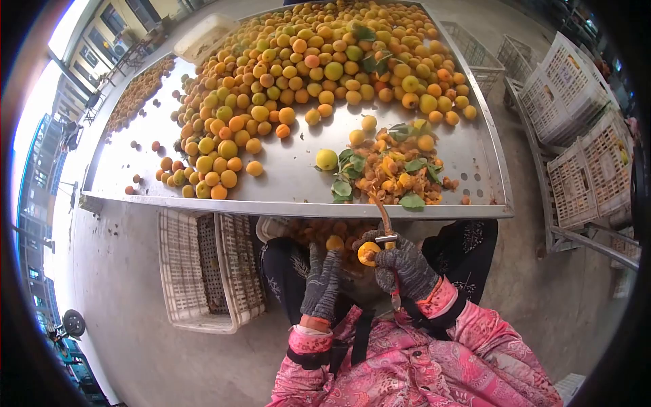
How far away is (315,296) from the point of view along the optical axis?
30.6 centimetres

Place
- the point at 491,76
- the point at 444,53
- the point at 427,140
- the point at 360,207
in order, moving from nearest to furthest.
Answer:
the point at 360,207 → the point at 427,140 → the point at 444,53 → the point at 491,76

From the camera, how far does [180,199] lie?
427 millimetres

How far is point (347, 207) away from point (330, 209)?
0.100ft

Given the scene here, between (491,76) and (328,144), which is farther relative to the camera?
(491,76)

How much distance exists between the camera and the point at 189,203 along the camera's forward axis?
1.399ft

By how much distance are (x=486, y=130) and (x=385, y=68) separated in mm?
300

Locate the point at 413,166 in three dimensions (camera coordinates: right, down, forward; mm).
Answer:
(173, -57, 405)

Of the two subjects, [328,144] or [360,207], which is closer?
[360,207]

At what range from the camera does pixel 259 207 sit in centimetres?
39.2

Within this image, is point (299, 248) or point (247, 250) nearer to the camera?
point (299, 248)

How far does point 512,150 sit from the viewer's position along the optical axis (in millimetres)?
717

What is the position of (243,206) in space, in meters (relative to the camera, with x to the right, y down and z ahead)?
(-0.178, 0.027, 0.403)

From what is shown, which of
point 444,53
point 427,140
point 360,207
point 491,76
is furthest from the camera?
point 491,76

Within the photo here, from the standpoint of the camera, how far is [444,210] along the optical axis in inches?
13.83

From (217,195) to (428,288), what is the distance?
1.559ft

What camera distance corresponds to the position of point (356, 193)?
427 mm

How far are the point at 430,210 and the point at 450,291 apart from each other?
6.02 inches

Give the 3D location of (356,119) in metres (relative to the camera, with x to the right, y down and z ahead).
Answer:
(0.066, -0.183, 0.491)

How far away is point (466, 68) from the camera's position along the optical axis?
0.435 meters

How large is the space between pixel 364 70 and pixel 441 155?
0.971ft

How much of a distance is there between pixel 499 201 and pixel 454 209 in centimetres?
14.4

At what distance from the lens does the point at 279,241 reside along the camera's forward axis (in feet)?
1.435
